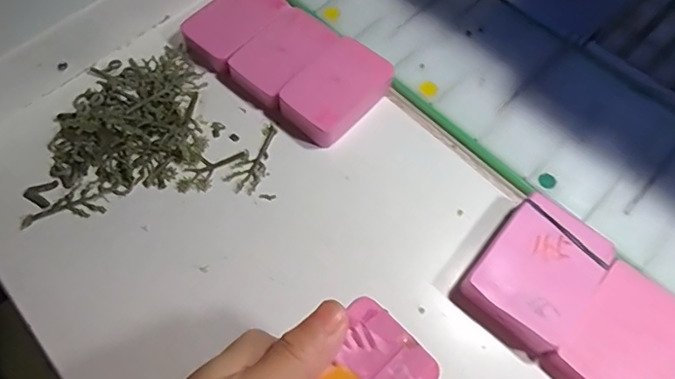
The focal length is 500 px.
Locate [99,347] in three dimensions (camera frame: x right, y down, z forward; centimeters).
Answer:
(-13.1, 8.6, 27.5)

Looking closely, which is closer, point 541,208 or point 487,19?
point 541,208

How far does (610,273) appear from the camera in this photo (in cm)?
28.2

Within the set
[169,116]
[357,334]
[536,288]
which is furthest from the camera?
[169,116]

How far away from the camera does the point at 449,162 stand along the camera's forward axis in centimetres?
32.7

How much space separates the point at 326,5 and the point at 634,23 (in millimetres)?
235

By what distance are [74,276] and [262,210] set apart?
0.115 m

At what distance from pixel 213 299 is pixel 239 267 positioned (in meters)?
0.023

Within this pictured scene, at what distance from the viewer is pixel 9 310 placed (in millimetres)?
361

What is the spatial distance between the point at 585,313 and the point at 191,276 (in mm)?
213

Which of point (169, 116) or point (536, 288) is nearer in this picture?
point (536, 288)

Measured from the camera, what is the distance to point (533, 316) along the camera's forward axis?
26.8 cm

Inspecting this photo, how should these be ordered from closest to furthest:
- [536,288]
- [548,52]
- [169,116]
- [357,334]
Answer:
[357,334] < [536,288] < [169,116] < [548,52]

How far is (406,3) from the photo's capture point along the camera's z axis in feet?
1.221

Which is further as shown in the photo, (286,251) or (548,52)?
(548,52)

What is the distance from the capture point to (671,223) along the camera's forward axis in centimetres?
30.5

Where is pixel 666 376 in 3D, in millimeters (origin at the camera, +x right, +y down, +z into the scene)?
(163, 92, 264)

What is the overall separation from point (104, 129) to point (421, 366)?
0.235m

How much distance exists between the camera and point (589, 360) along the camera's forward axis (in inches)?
10.40

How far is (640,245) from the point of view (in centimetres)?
29.9

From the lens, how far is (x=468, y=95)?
1.108ft

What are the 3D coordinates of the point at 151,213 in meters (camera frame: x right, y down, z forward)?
(-0.114, 0.014, 0.303)

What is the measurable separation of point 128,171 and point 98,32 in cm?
10.5
